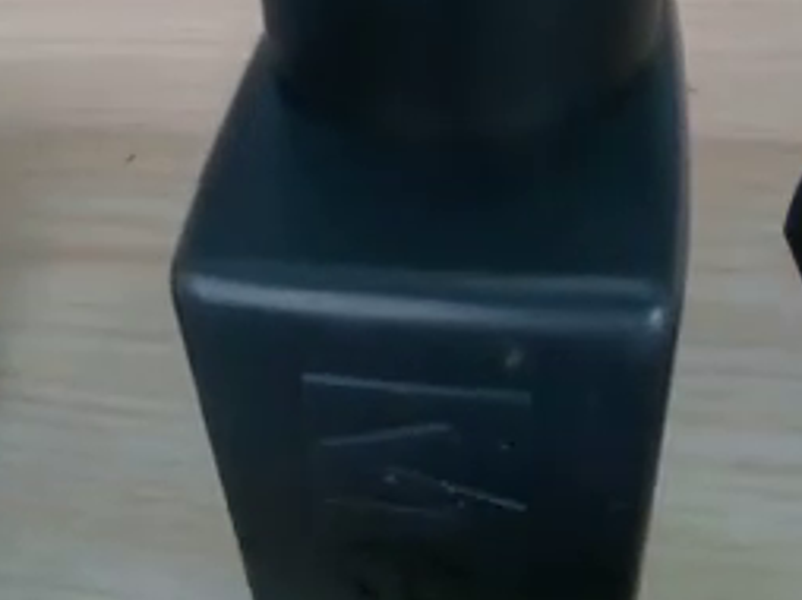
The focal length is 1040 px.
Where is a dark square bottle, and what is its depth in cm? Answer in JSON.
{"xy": [440, 405], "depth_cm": 6.9}
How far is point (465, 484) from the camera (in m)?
0.073
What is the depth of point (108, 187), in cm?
24.7
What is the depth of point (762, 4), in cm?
27.8
